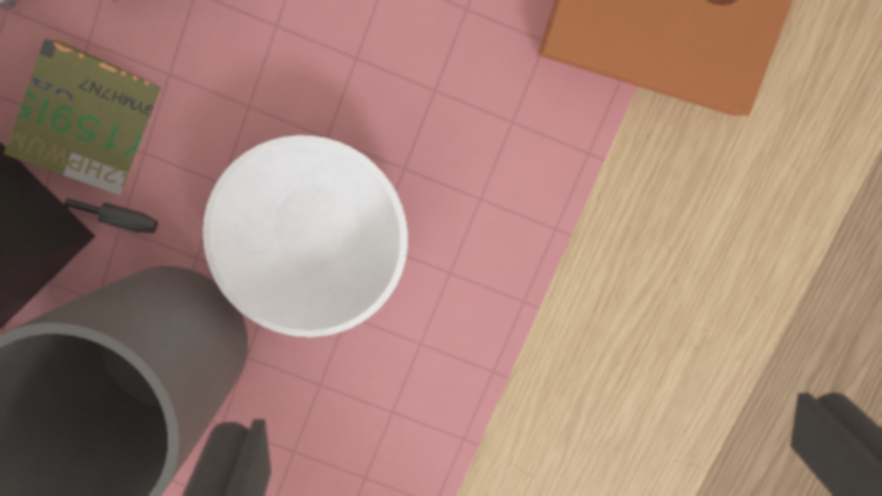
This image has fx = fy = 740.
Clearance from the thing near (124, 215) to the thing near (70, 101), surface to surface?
0.5 cm
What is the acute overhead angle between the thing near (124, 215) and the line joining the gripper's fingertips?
18 deg
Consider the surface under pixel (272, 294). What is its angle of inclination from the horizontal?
50 deg
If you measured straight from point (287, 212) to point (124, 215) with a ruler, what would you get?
7.5 cm
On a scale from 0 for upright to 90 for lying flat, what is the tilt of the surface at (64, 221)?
0 deg
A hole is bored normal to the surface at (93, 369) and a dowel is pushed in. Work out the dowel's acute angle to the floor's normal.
88 deg
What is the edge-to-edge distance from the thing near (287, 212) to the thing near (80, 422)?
1.0 cm
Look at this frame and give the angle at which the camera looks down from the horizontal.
79 deg
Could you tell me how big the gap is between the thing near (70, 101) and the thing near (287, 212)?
5.3 cm
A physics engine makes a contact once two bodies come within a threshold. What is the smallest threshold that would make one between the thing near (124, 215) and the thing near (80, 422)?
1.7 cm
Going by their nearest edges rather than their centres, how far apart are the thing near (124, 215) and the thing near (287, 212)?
3.6 cm
